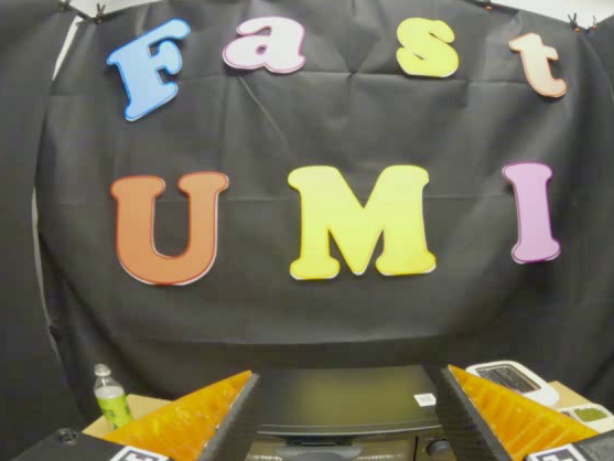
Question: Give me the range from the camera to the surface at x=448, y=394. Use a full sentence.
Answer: The estimated depth of the surface at x=448, y=394 from the camera is 117 mm.

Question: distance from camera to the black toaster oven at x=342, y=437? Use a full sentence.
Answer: The estimated depth of the black toaster oven at x=342, y=437 from the camera is 375 mm.

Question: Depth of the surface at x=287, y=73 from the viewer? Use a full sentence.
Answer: The image puts the surface at x=287, y=73 at a depth of 910 mm.

